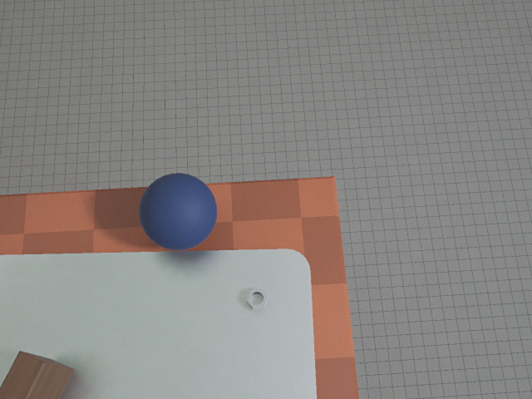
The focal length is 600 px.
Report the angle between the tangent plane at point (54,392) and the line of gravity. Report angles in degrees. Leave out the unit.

0

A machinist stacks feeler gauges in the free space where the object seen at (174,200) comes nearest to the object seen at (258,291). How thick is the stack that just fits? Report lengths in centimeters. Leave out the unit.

3.5

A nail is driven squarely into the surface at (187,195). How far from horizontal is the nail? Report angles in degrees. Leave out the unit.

68

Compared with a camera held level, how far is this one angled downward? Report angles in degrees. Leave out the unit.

70

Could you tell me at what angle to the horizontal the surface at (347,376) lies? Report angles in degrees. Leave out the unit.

0

